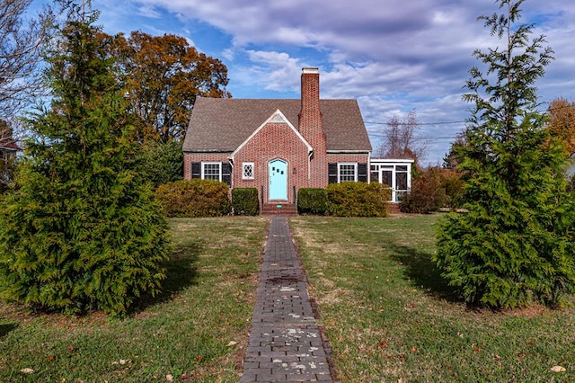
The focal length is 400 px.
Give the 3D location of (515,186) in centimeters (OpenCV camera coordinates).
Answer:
(328, -7, 569)

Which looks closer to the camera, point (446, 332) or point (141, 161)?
point (446, 332)

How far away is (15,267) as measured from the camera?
16.5 feet

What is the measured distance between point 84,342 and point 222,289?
2656 millimetres

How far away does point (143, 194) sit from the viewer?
562cm

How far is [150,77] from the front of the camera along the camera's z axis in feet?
122

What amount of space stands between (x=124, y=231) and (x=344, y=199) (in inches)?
639

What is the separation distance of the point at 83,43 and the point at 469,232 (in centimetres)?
617

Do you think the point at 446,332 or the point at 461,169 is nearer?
the point at 446,332

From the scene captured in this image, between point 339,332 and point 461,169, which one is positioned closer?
point 339,332

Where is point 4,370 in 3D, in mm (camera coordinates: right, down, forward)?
(-2799, 1770, 3904)

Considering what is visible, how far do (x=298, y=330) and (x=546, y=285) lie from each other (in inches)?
138

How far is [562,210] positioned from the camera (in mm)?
5398

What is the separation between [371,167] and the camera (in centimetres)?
2694

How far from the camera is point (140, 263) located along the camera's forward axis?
542cm

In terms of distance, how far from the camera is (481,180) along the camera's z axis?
5777 mm

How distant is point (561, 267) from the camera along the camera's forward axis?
534 cm

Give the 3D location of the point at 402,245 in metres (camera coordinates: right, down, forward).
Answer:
(3.39, 1.60, 11.62)

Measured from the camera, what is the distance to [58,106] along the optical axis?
5.51 metres

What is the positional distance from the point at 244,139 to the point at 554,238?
2144cm

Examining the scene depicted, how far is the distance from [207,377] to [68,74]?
4.54 meters
